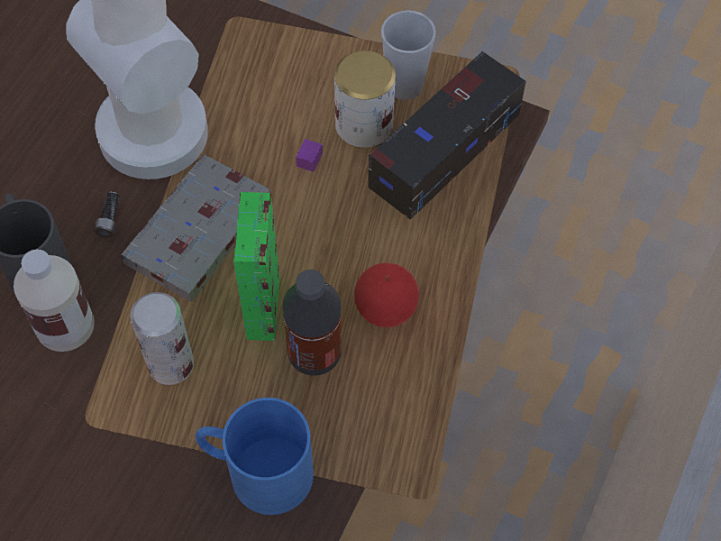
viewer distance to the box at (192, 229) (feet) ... 4.8
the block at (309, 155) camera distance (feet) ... 5.0
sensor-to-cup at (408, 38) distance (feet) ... 5.1
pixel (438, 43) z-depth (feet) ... 8.2
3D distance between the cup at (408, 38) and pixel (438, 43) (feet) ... 3.2
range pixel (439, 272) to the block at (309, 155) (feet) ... 0.7
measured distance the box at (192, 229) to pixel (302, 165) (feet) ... 0.5
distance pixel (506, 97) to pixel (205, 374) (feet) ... 1.6
